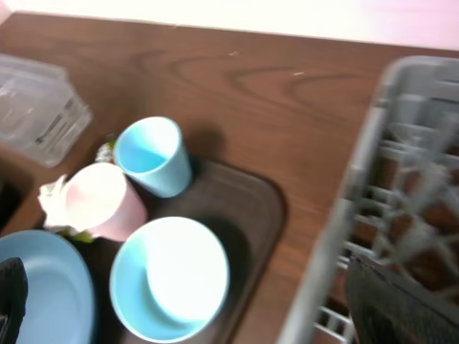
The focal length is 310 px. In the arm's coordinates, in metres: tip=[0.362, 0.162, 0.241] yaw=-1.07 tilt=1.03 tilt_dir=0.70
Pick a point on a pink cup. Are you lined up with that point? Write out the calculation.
Pink cup: pixel (104, 208)
Going straight down, the gripper lands at: (267, 341)
Offset right in the image ≈ -0.145 m
Offset up in the image ≈ 0.120 m
Image right, in the arm's axes = (cos(yaw), sin(yaw)) = (cos(-1.07), sin(-1.07)) = (0.480, -0.877)
Image up, in the arm's axes = (-sin(yaw), cos(yaw)) = (0.877, 0.480)
Move = offset right * image right + offset up * image up = -0.145 * (0.480, -0.877) + 0.120 * (0.877, 0.480) = (0.036, 0.185) m
Target = tip + move = (0.362, 0.162) + (0.036, 0.185) = (0.398, 0.347) m
Length of the move = sqrt(0.036^2 + 0.185^2) = 0.188 m
Lined up (within 0.02 m)? 0.188 >= 0.02, so no
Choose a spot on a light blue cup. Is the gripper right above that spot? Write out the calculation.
Light blue cup: pixel (150, 157)
Going straight down, the gripper lands at: (267, 341)
Offset right in the image ≈ -0.112 m
Offset up in the image ≈ 0.203 m
Image right, in the arm's axes = (cos(yaw), sin(yaw)) = (cos(-1.07), sin(-1.07)) = (0.480, -0.877)
Image up, in the arm's axes = (-sin(yaw), cos(yaw)) = (0.877, 0.480)
Move = offset right * image right + offset up * image up = -0.112 * (0.480, -0.877) + 0.203 * (0.877, 0.480) = (0.124, 0.196) m
Target = tip + move = (0.362, 0.162) + (0.124, 0.196) = (0.486, 0.358) m
Length of the move = sqrt(0.124^2 + 0.196^2) = 0.232 m
Lined up (within 0.02 m)? 0.232 >= 0.02, so no
